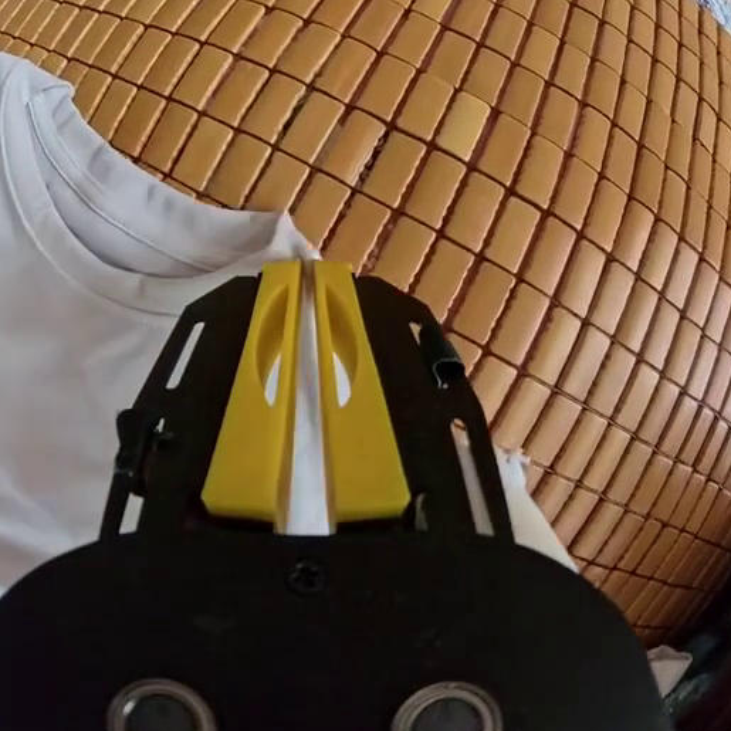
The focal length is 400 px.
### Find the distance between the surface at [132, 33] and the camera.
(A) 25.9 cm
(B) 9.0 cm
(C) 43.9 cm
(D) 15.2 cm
(D) 15.2 cm

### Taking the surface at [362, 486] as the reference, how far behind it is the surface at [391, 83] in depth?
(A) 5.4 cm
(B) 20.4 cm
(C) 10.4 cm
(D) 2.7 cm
(C) 10.4 cm

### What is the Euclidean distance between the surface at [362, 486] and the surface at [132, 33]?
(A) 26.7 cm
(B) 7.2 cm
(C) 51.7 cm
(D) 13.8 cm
(A) 26.7 cm

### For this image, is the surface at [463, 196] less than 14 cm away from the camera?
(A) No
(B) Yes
(A) No

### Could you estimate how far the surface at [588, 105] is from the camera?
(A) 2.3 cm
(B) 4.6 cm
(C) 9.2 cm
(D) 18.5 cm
(D) 18.5 cm

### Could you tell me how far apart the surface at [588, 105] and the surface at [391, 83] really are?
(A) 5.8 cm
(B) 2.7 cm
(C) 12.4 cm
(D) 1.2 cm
(C) 12.4 cm

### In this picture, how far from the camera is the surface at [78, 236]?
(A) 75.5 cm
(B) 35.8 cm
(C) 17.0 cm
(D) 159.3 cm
(C) 17.0 cm

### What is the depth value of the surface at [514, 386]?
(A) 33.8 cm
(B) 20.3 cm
(B) 20.3 cm

